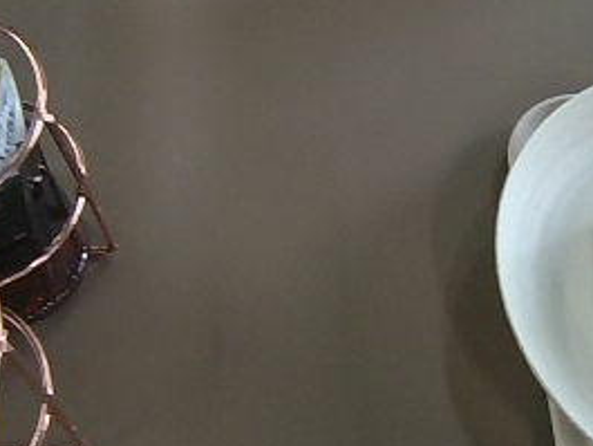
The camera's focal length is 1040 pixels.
**Question:** Report the depth value at point <580, 395>. (Unit: millimeters)
**Answer:** 402 mm

**Question:** Judging by depth only, is point <538, 326> nearer to the viewer than point <173, 180>? Reply YES or NO.
**Answer:** YES

**Question:** Order point <83, 68> and point <551, 292> by distance to the camera: which is closest?
**Answer:** point <551, 292>

**Question:** How far into the scene is point <580, 301>, counting from the camera? (Unit: millimeters)
**Answer:** 428 mm

**Question:** From this vantage point, how far off is point <110, 153>? (Unit: millimeters)
**Answer:** 486 mm

**Question:** How far apart are point <173, 180> and point <580, 395> in real space, point to point? (Unit: millimeters)
**Answer:** 203 mm

**Question:** How long would a straight line from point <110, 153> to point <538, 326> be? (Unit: millimeters)
**Answer:** 209 mm

